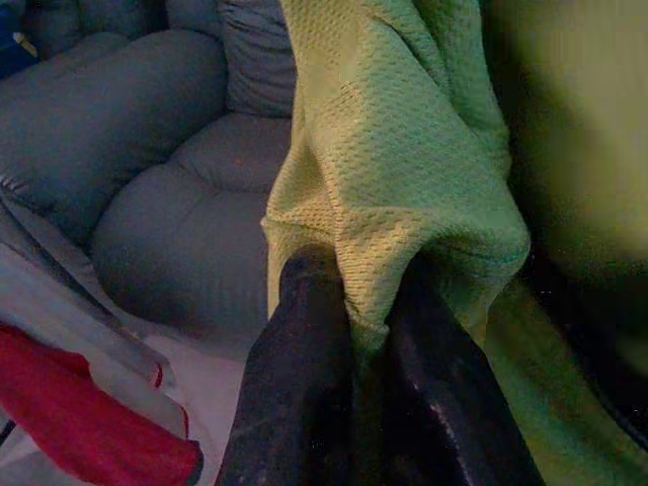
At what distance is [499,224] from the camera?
0.238ft

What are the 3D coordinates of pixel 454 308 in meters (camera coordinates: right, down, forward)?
(0.026, 0.014, 0.085)

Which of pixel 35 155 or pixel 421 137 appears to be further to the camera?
pixel 35 155

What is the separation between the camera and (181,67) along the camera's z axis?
83.6 centimetres

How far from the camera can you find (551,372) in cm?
11.2

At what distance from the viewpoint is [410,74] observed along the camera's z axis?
0.232 feet

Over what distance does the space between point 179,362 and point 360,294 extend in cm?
97.1

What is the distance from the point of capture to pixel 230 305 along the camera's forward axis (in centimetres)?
59.2

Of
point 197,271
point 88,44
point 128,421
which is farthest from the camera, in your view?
point 88,44

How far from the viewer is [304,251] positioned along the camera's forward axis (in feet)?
0.294

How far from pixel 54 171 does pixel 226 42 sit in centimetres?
49.6

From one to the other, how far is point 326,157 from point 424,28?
3.0 cm

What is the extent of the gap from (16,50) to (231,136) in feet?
1.717

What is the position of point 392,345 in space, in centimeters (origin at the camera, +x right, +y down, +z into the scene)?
(1.0, 1.6, 6.5)

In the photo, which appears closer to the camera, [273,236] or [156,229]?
[273,236]

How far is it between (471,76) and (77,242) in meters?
0.725

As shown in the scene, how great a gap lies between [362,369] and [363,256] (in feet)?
0.062

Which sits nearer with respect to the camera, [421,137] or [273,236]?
[421,137]

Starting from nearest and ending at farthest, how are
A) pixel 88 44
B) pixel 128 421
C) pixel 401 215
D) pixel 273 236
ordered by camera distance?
pixel 401 215 → pixel 273 236 → pixel 128 421 → pixel 88 44

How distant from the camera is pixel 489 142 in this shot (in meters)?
0.083

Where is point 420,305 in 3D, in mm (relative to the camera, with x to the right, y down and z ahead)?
(15, 10, 66)

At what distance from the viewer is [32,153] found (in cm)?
60.2

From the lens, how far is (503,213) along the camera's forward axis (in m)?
0.074
